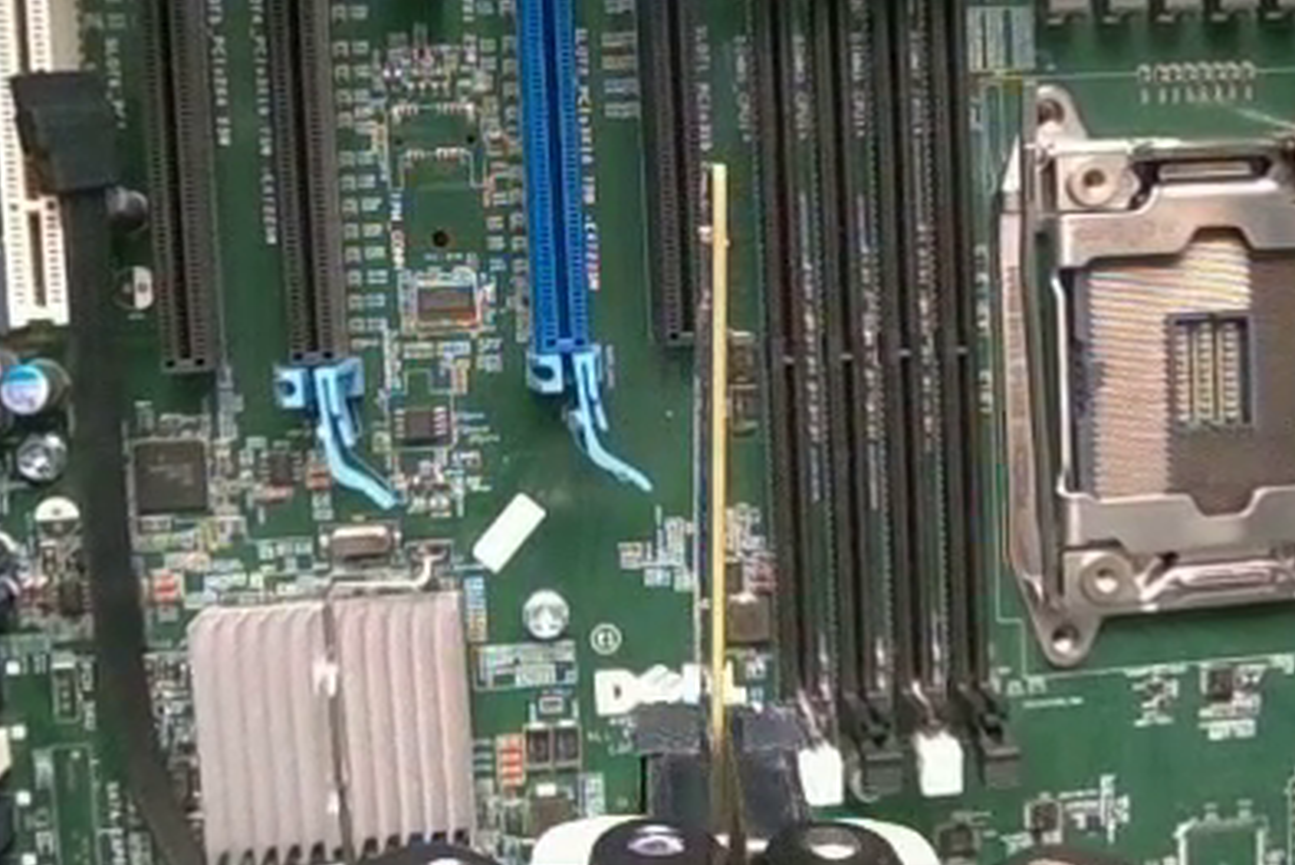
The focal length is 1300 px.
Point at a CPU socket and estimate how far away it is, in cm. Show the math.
Location: (1198, 291)
Edge pixels: (1199, 142), (1213, 605)
Size in pixels = sqrt((1213 - 1199)^2 + (605 - 142)^2) = 463 px
Actual size: about 8.3 cm
Distance from the camera = focal length * actual size / size in pixels = 1300 * 8.3 / 463 = 23.3 cm
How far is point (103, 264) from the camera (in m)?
0.201
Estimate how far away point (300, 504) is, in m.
0.219
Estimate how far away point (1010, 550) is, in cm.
23.0
